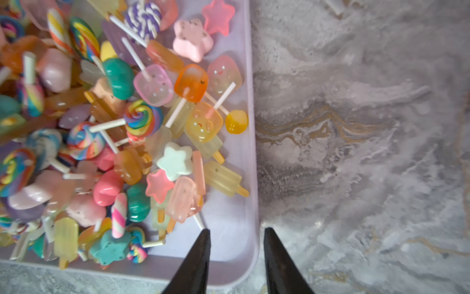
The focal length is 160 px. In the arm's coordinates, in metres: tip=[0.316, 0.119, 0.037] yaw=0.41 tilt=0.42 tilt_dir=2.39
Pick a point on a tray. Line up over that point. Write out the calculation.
Tray: pixel (229, 214)
Going straight down, the gripper lands at: (242, 216)
Offset right in the picture ~ -0.009 m
Offset up in the picture ~ 0.000 m
Picture right, in the arm's axes = (cos(yaw), sin(yaw)) = (cos(0.41), sin(0.41)) = (0.917, 0.399)
Picture up, in the arm's axes = (-sin(yaw), cos(yaw)) = (-0.399, 0.917)
Move = offset right * picture right + offset up * picture up = -0.009 * (0.917, 0.399) + 0.000 * (-0.399, 0.917) = (-0.008, -0.004) m
New position = tip + move = (0.316, 0.119) + (-0.008, -0.004) = (0.308, 0.115) m
Length of the move = sqrt((-0.008)**2 + (-0.004)**2) = 0.009 m
Lined up to begin with (within 0.02 m)? 0.009 < 0.02, so yes
